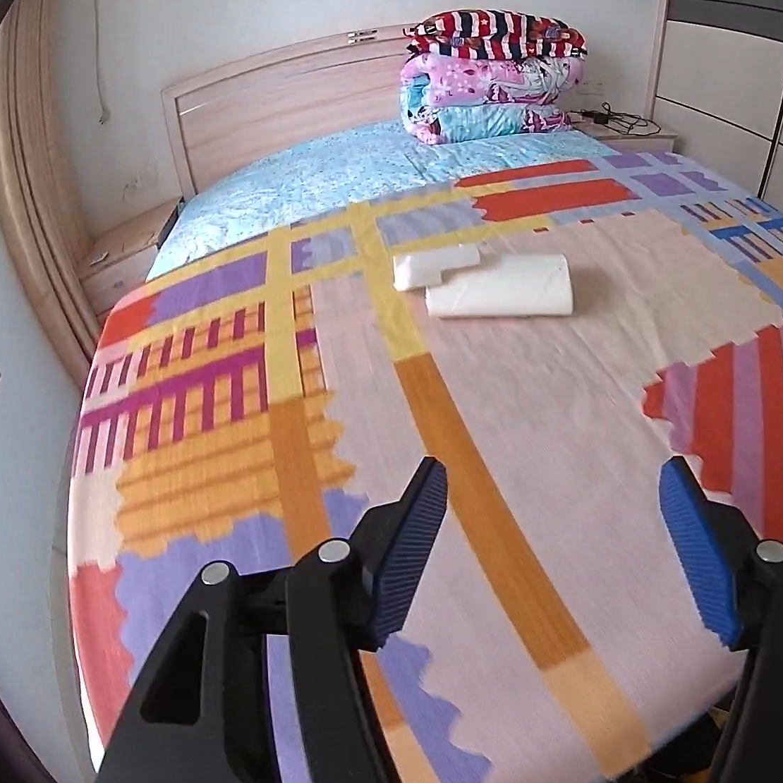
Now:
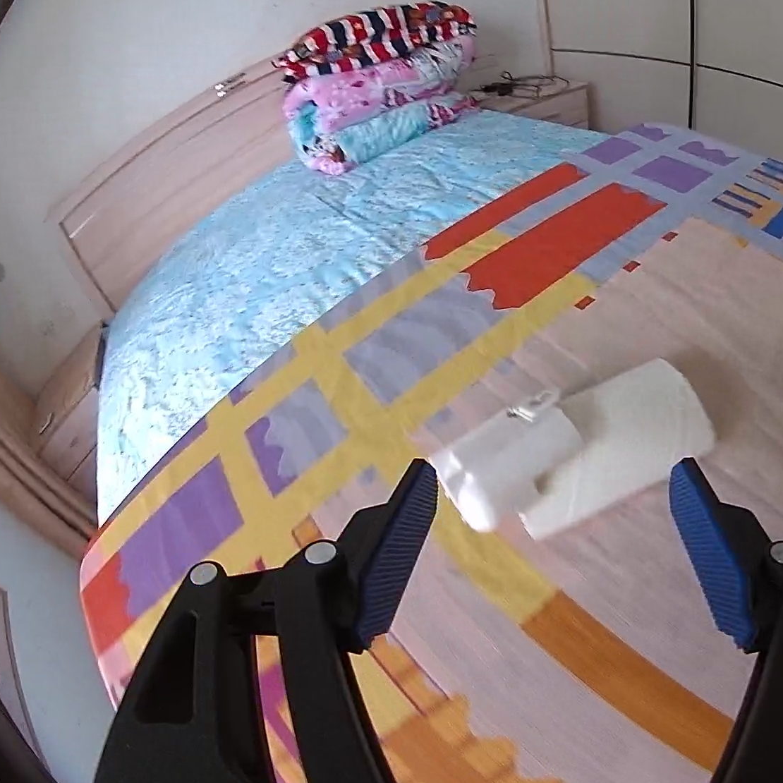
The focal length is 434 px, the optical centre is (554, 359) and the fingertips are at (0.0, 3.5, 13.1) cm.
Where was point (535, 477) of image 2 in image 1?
[443, 270]
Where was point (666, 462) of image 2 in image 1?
[528, 298]
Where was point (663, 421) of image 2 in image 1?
[536, 276]
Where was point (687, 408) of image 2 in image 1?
[556, 275]
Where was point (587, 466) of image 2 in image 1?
[476, 280]
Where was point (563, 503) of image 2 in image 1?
[453, 294]
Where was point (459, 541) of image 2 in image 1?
[388, 312]
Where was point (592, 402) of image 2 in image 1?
[501, 257]
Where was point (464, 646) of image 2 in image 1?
[354, 363]
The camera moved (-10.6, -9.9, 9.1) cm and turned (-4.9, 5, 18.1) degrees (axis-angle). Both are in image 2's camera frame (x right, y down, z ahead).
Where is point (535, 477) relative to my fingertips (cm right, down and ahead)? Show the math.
Same point in image 1: (443, 270)
Lens distortion: small
Corrected for the turn = (443, 270) rotated by (4.9, -5, -18.1) degrees = (370, 275)
Shift in y = 275 - 477 = -202 px
Pixels from centre = 275 - 359 = -84 px
Depth = (focal length × move down - pixels from centre × move ahead) / shift = (434 × (-9.9) - (-84) × 9.1) / (-202) = (-4296.6 - (-764.4)) / (-202) = -3532.2 / (-202) = 17.5 cm
Right of the camera = (x - centre x) × depth / focal length = (535 - 554) × 17.5 / 434 = -0.8 cm
Down from the camera = (y - centre y) × depth / focal length = (477 - 359) × 17.5 / 434 = 4.8 cm
From the fingertips = (right, down, depth) - fingertips = (-0.8, 4.8, 17.5) - (0.0, 3.5, 13.1) = (-0.8, 1.3, 4.4) cm
Between the fingers? no
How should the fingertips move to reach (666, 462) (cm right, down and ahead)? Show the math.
Same point in image 1: (528, 298)
Lens distortion: small
Corrected for the turn = (528, 298) rotated by (4.9, -5, -18.1) degrees = (465, 277)
Shift in x = 465 - 666 = -201 px
Pixels from centre = 465 - 554 = -89 px
Depth = (focal length × move right - pixels from centre × move ahead) / shift = (434 × (-10.6) - (-89) × 9.1) / (-201) = (-4600.4 - (-809.9)) / (-201) = -3790.5 / (-201) = 18.9 cm
Right of the camera ≈ 5.1 cm
Down from the camera ≈ 4.7 cm
From the fingertips = (right, down, depth) - fingertips = (5.1, 4.7, 18.9) - (0.0, 3.5, 13.1) = (5.1, 1.2, 5.8) cm
Between the fingers? no
